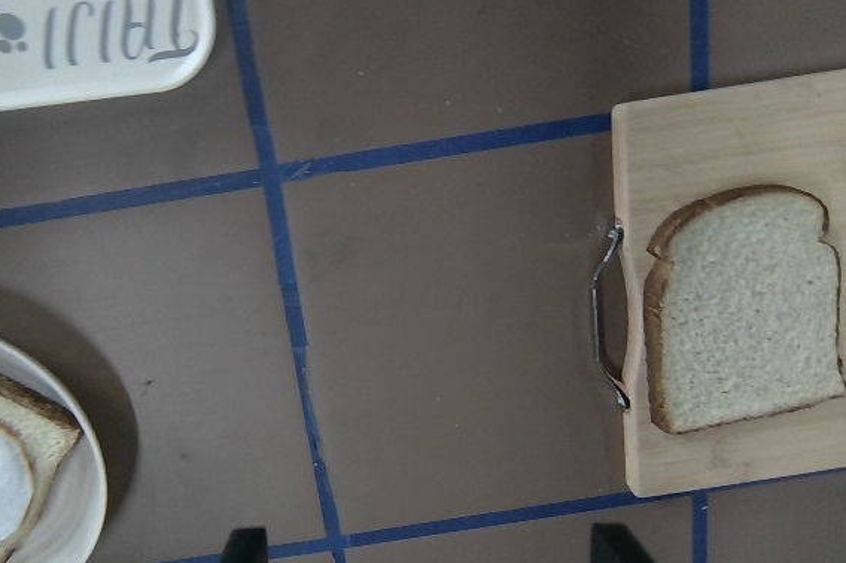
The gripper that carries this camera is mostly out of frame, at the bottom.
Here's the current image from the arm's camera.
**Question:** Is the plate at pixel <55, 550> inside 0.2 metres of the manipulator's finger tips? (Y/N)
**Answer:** N.

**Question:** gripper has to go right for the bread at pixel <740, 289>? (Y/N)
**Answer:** Y.

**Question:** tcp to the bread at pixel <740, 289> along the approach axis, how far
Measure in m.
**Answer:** Approximately 0.232 metres.

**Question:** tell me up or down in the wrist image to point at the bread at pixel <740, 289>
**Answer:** Up.

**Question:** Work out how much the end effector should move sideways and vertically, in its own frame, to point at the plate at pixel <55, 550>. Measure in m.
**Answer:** 0.212 metres to the left, 0.124 metres down.

